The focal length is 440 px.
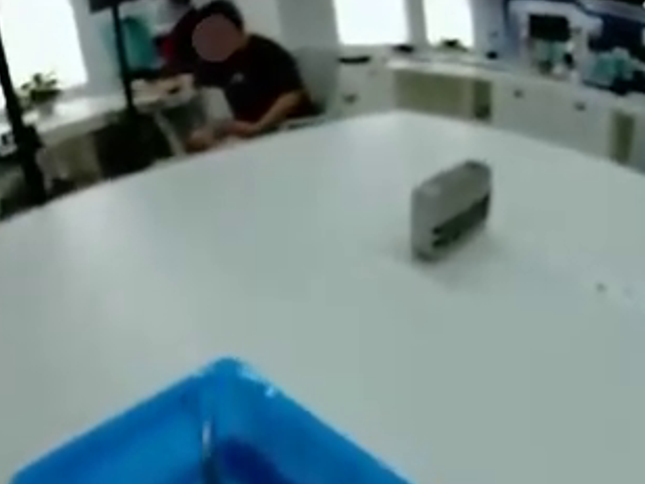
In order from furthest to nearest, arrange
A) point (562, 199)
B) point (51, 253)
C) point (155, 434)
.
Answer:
point (562, 199), point (51, 253), point (155, 434)

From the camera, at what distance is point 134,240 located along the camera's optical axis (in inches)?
18.14

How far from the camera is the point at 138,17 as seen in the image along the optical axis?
60.64 inches

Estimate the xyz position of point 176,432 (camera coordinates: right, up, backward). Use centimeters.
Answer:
(-6.7, -9.0, -18.6)

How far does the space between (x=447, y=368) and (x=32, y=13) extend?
4.230 metres

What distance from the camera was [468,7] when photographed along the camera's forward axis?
5.853 meters

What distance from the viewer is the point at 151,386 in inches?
10.09

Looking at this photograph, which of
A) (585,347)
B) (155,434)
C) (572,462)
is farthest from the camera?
(585,347)

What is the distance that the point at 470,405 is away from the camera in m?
0.244

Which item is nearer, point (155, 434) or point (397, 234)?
point (155, 434)

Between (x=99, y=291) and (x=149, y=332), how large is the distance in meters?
0.097

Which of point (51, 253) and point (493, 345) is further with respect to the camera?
point (51, 253)

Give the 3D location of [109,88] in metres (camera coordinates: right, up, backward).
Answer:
(-1.874, 1.491, -3.591)

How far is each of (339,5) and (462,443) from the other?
530.2cm

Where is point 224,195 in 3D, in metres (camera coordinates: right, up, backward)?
(-0.129, 0.064, -0.579)

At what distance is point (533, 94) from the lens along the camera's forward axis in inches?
86.97

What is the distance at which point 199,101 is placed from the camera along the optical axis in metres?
2.217

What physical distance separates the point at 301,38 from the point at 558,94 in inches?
87.79

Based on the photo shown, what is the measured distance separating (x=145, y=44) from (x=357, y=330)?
1692 millimetres

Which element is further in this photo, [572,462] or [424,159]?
[424,159]

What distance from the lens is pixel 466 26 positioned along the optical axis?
607.5 cm

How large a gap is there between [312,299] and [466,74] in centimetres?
291.9

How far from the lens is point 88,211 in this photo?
563 millimetres
